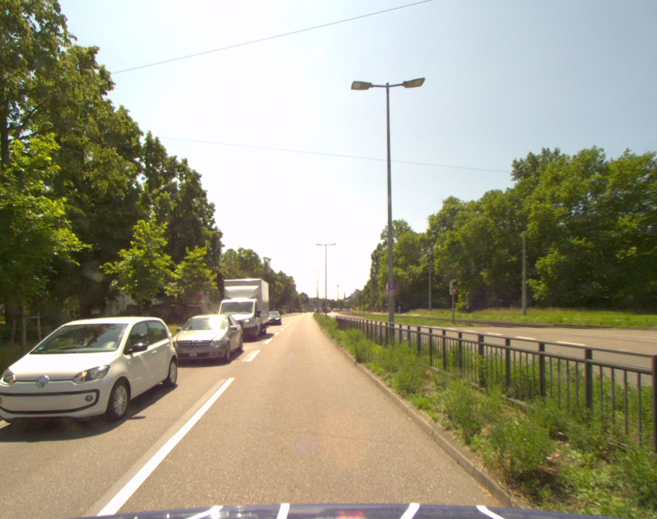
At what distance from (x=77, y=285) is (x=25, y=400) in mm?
20067

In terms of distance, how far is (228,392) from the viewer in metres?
7.29

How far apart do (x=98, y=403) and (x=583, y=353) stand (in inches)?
600

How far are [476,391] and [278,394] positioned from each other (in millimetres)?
3495

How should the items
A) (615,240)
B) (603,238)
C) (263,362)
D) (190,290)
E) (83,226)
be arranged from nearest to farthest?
(263,362) → (83,226) → (190,290) → (603,238) → (615,240)

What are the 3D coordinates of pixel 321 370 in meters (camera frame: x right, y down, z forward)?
(-0.24, 2.96, 9.87)

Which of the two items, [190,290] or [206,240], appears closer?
[190,290]

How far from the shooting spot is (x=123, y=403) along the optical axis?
5.06m

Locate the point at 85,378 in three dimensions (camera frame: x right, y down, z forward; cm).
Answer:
(-328, 157, 461)

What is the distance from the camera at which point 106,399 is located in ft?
15.2

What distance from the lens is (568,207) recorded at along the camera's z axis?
59026 millimetres

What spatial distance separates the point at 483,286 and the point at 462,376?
215 feet

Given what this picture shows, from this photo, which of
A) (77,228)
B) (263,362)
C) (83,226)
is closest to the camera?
(263,362)

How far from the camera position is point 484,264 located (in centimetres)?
6883

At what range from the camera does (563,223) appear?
63.3 m

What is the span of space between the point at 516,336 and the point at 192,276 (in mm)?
20322

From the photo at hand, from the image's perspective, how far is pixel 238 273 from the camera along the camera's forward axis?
5764 cm

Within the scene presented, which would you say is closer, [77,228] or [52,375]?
[52,375]

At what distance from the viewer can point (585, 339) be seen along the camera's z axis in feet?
60.4

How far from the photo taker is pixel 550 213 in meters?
58.5

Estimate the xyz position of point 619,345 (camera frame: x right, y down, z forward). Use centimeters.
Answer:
(1123, 348, 1607)

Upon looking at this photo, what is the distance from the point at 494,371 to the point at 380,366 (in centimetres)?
221

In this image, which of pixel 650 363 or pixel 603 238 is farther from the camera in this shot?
pixel 603 238
